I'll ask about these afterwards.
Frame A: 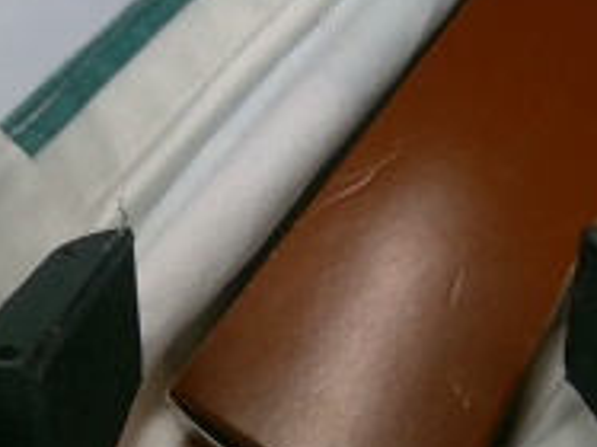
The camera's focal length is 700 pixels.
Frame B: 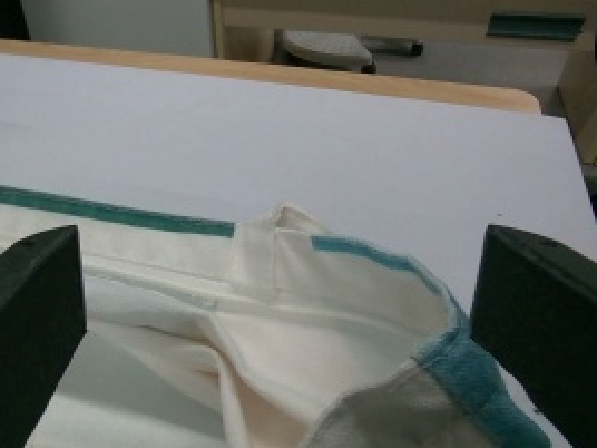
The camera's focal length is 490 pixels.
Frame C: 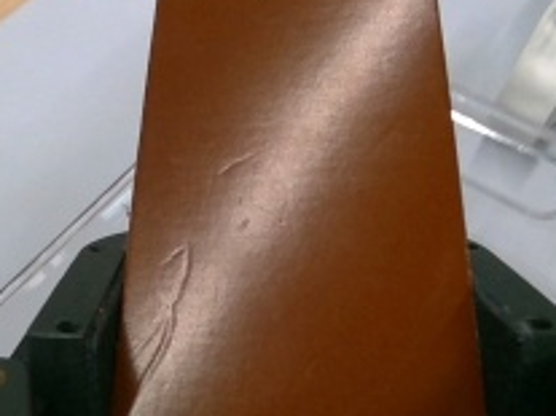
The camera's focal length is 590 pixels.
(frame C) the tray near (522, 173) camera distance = 28.8 centimetres
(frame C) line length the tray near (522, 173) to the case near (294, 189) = 22.9 centimetres
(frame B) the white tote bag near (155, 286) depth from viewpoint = 20.1 centimetres
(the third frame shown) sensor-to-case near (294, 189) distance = 8.8 centimetres
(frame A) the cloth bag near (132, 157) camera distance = 15.7 centimetres
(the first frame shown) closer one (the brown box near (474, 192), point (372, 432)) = point (372, 432)
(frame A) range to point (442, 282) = 12.5 centimetres
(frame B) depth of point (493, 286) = 9.7 centimetres
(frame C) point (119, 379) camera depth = 7.6 centimetres
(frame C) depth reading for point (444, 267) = 8.5 centimetres
